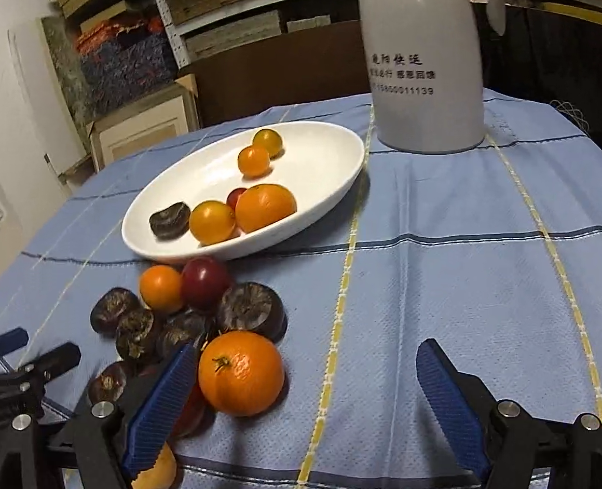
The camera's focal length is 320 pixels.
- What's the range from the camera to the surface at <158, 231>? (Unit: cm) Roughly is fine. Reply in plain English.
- Along the camera's viewing axis, the surface at <158, 231> is 29 centimetres out.
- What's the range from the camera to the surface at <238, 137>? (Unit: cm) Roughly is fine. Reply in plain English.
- Along the camera's viewing axis, the surface at <238, 137> is 41 centimetres out.
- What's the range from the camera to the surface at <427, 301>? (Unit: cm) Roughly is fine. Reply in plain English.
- Along the camera's viewing axis, the surface at <427, 301> is 18 centimetres out.
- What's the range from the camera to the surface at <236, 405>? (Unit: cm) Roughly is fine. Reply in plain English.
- Along the camera's viewing axis, the surface at <236, 405> is 13 centimetres out.
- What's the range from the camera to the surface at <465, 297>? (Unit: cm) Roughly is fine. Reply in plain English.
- Along the camera's viewing axis, the surface at <465, 297> is 17 centimetres out.
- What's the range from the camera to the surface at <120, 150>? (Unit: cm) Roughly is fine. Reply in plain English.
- Along the camera's viewing axis, the surface at <120, 150> is 125 centimetres out.
